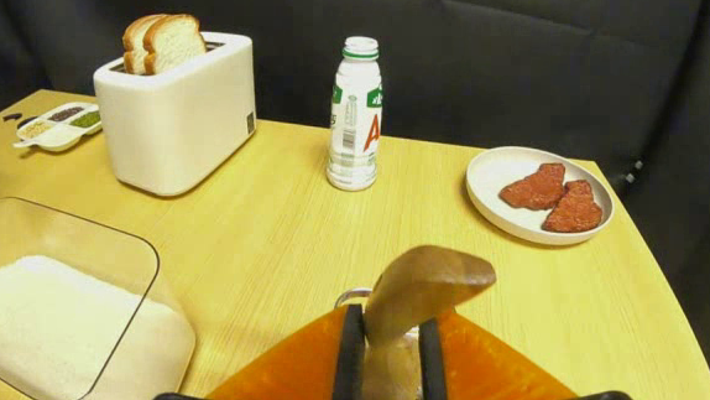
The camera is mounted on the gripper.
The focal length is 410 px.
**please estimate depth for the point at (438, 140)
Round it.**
73 cm

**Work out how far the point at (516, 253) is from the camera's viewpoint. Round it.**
41 cm

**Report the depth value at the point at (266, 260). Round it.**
40 cm

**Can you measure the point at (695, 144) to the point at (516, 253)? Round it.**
57 cm

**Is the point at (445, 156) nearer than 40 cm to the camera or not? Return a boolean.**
false

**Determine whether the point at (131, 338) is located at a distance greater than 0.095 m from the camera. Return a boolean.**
true

